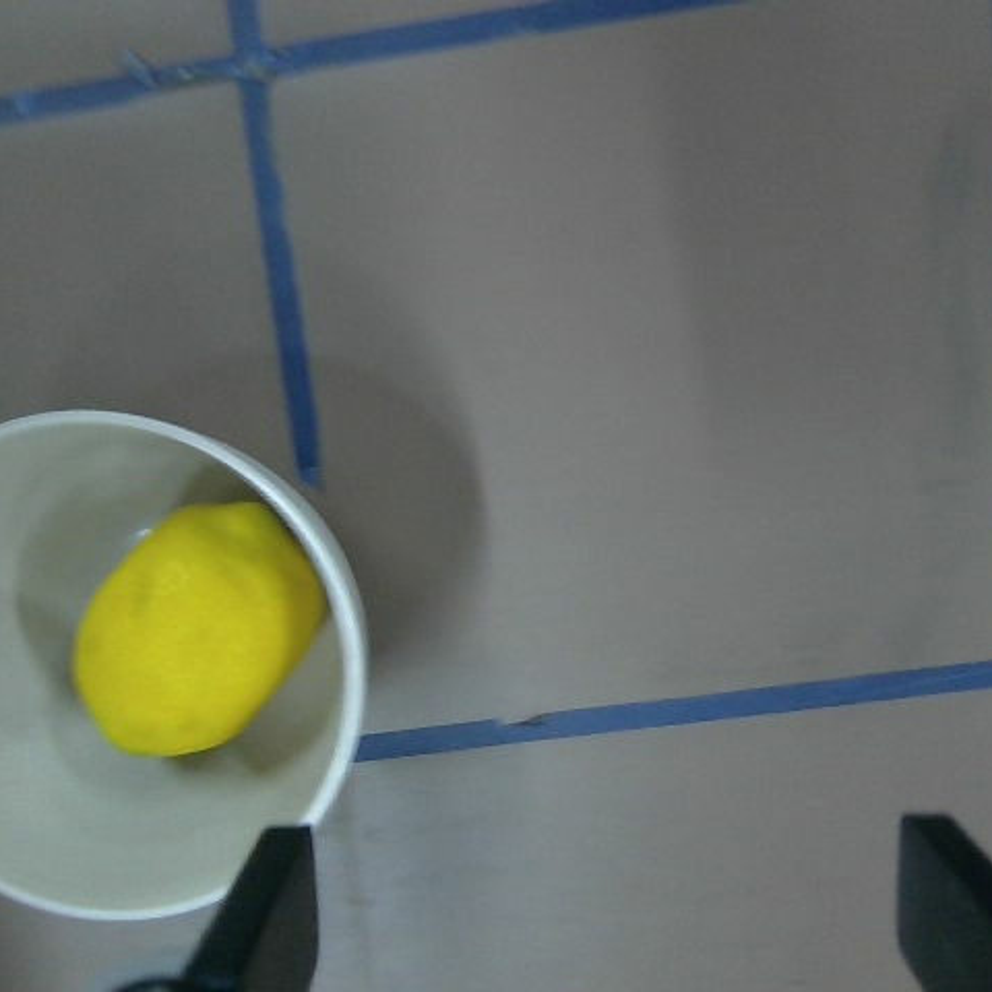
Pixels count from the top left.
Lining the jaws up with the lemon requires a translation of 11 centimetres left and 1 centimetre up.
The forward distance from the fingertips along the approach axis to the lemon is 13 centimetres.
